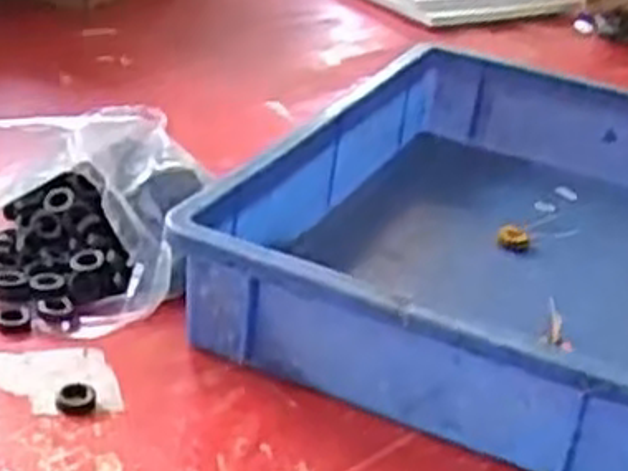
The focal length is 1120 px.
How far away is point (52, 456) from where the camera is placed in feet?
1.734

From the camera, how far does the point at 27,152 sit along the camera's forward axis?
25.93 inches

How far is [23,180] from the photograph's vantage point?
66.7 cm

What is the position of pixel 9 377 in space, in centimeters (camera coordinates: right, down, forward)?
(-16.1, 7.5, 58.2)

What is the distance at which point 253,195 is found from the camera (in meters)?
0.663

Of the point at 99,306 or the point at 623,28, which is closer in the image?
the point at 99,306

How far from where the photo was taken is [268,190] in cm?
67.9

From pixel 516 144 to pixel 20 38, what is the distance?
1.614ft

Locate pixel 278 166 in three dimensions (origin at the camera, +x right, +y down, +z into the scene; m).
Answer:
(-0.022, -0.043, 0.683)

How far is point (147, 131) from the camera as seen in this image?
2.331 feet

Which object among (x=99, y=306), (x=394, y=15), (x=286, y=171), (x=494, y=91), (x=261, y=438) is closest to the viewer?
(x=261, y=438)

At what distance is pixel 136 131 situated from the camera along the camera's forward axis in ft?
2.333

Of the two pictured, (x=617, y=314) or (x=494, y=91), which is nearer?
(x=617, y=314)

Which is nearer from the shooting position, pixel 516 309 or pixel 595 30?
pixel 516 309

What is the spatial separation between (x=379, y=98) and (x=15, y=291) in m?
0.318

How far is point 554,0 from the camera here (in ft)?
4.288

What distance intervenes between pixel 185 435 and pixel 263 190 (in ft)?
0.576

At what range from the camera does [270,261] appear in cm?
56.3

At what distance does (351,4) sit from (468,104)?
1.468ft

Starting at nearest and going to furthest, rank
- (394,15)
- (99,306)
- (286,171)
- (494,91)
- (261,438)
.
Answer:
1. (261,438)
2. (99,306)
3. (286,171)
4. (494,91)
5. (394,15)

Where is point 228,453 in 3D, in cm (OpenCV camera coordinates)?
(-4.2, 10.7, 54.6)

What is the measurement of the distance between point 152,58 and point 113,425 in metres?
0.608

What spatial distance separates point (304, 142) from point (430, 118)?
10.36 inches
